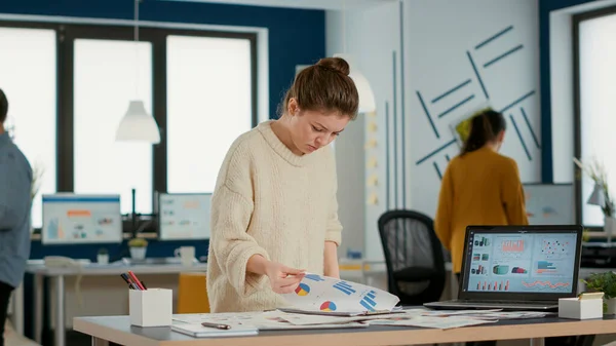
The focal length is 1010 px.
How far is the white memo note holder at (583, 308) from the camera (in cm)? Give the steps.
Edge pixels: (558, 308), (603, 309)
Actual size across the line of sight ≈ 11.4 cm
Apparent size = √((603 − 558)² + (309 − 308)²) = 45 px
Depth = focal length × actual size ÷ apparent size = 1010 × 11.4 ÷ 45 = 255.9 cm
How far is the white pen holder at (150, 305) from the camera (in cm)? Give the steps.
Edge pixels: (128, 306), (172, 306)
Actual size across the line of sight ≈ 9.8 cm
Apparent size = 172 − 128 = 44 px
Depth = focal length × actual size ÷ apparent size = 1010 × 9.8 ÷ 44 = 225.0 cm
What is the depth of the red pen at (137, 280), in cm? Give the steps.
Edge pixels: (128, 271), (143, 290)
Actual size across the line of sight ≈ 5.7 cm
Apparent size = √((143 − 128)² + (290 − 271)²) = 24 px
Depth = focal length × actual size ÷ apparent size = 1010 × 5.7 ÷ 24 = 239.9 cm
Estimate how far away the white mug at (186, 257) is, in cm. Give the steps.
Edge pixels: (174, 253), (195, 253)
Actual size across the line of sight ≈ 14.1 cm
Apparent size = 195 − 174 = 21 px
Depth = focal length × actual size ÷ apparent size = 1010 × 14.1 ÷ 21 = 678.1 cm
